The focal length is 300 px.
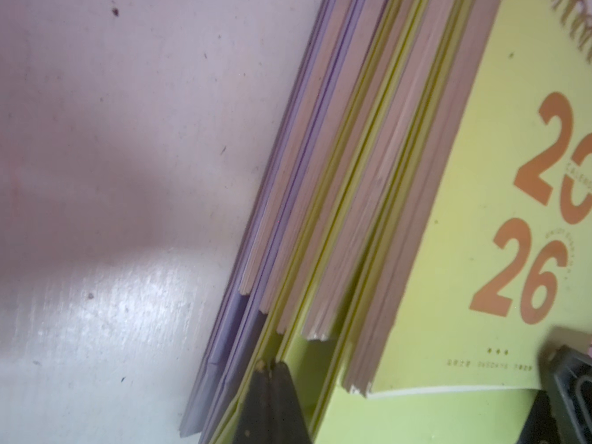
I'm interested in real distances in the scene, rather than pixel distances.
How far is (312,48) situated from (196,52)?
0.168 ft

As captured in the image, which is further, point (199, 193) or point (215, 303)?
point (215, 303)

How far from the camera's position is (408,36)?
0.341 feet

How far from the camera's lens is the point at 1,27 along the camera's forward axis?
6.4 cm

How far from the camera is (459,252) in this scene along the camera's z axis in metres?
0.112

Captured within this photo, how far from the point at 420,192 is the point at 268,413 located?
2.97 inches

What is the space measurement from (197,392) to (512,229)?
0.494 feet

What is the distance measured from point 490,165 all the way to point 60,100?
0.139m

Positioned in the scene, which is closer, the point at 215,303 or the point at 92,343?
the point at 92,343

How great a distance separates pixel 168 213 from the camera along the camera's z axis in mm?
106

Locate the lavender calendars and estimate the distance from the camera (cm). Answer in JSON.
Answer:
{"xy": [254, 234], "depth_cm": 13.0}

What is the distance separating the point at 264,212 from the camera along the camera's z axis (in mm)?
129

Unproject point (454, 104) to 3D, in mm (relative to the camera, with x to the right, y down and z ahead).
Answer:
(50, -35, 99)

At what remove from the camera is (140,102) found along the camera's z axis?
8.9 centimetres

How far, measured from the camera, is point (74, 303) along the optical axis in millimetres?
93

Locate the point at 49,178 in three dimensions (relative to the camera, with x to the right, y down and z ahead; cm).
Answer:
(-7.2, -1.2, 7.9)

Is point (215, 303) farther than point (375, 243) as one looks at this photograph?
Yes

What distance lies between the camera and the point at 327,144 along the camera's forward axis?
0.382 ft
